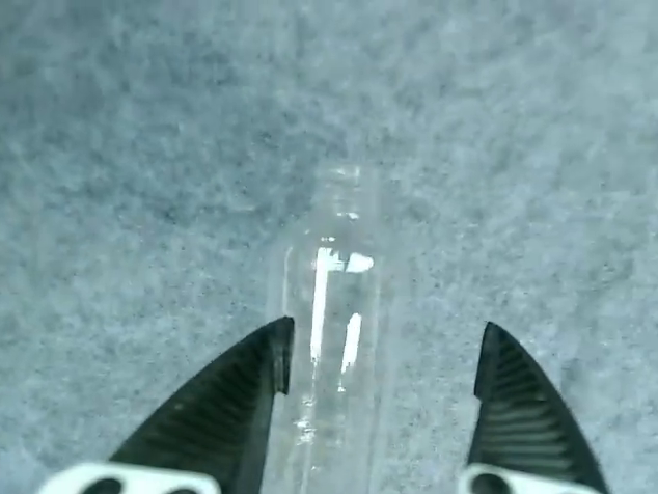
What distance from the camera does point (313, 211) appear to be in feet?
0.51

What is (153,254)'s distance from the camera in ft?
0.51

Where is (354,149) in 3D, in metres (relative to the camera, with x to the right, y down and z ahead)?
(0.008, -0.031, 0.149)

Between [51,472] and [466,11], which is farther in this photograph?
[51,472]

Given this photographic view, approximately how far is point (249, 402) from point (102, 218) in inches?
3.60

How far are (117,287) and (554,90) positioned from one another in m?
0.16

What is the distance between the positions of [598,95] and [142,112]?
14.3 cm

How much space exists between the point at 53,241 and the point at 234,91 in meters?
0.08

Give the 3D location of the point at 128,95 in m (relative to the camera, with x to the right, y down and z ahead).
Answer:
(-0.060, -0.045, 0.143)

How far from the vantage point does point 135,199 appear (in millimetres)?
151

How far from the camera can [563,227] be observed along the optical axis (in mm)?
159

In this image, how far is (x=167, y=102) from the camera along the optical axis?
14.4 cm

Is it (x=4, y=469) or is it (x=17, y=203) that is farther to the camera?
(x=4, y=469)

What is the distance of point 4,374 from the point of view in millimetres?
167

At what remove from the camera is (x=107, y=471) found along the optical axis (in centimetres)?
7.0

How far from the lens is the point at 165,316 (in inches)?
6.43

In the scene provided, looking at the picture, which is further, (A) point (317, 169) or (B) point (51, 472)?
(B) point (51, 472)
